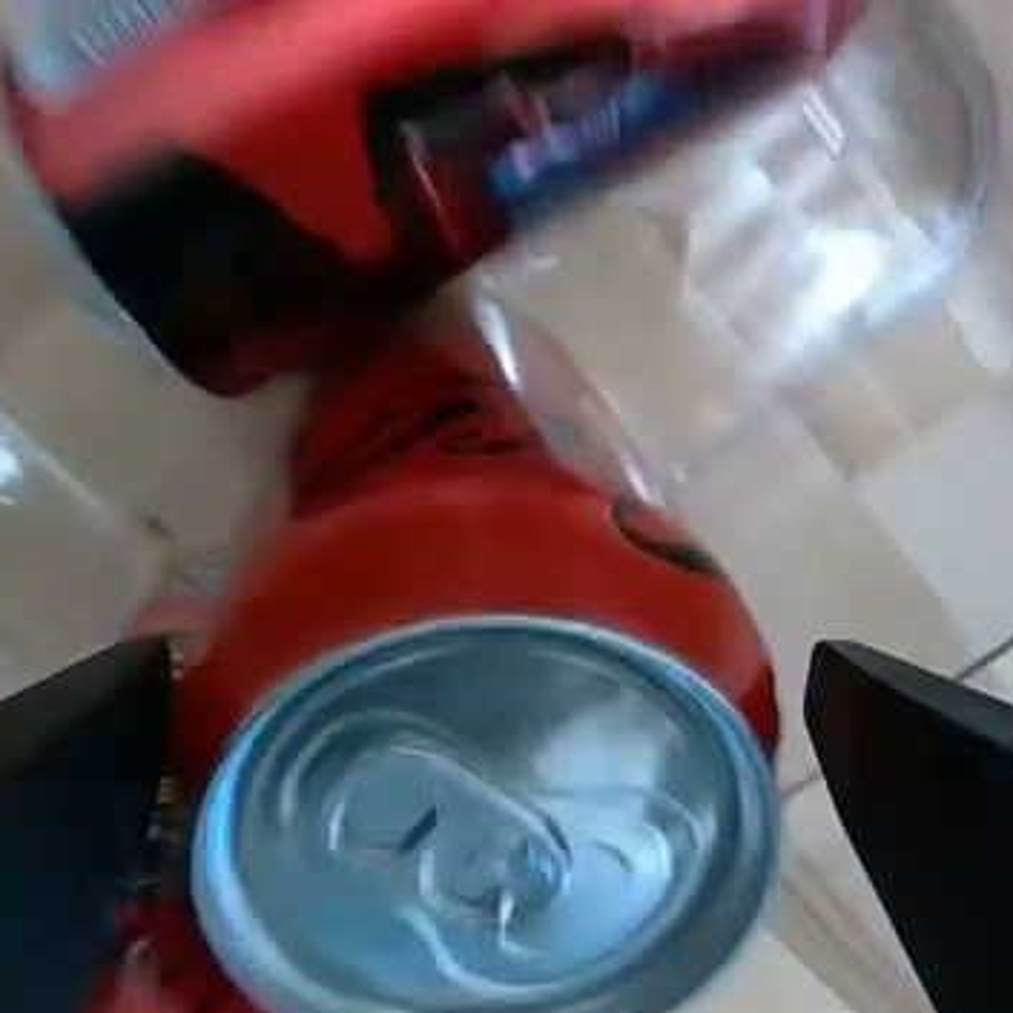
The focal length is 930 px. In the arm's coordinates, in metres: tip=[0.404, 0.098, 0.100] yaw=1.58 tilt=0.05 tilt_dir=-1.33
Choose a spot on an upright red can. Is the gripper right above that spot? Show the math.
Upright red can: pixel (474, 761)
Going straight down, the gripper lands at: (493, 678)
Offset right in the picture ≈ -0.002 m
Offset up in the picture ≈ 0.004 m
Picture right, in the arm's axes = (cos(yaw), sin(yaw)) = (cos(1.58), sin(1.58)) = (-0.009, 1.000)
Picture up, in the arm's axes = (-sin(yaw), cos(yaw)) = (-1.000, -0.009)
Move = offset right × picture right + offset up × picture up = -0.002 × (-0.009, 1.000) + 0.004 × (-1.000, -0.009) = (-0.004, -0.002) m
New position = tip + move = (0.404, 0.098) + (-0.004, -0.002) = (0.400, 0.096) m
Distance to move = √((-0.004)² + (-0.002)²) = 0.004 m
Lined up (within 0.02 m)? 0.004 < 0.02, so yes
